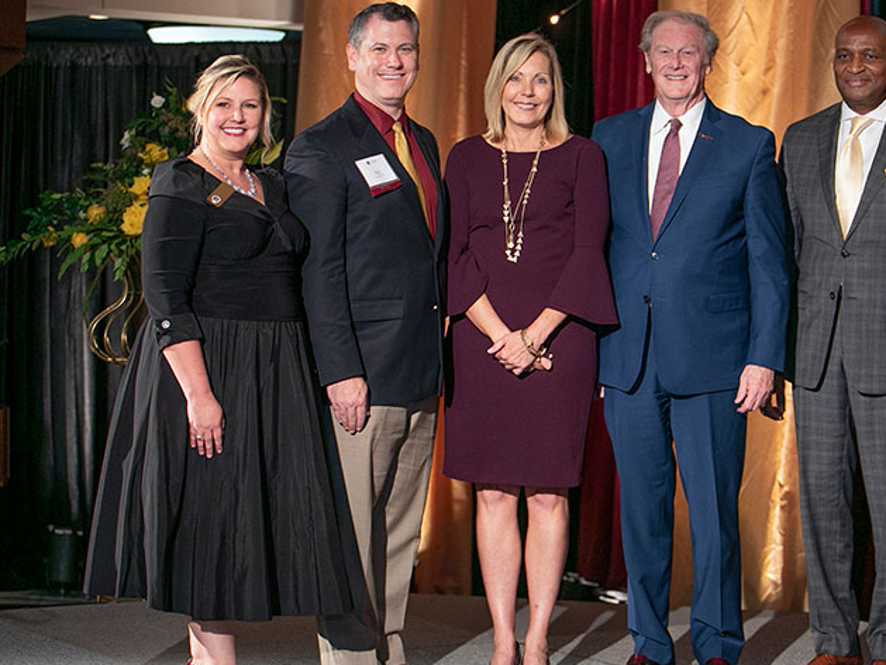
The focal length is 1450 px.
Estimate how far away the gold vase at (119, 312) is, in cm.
487.9
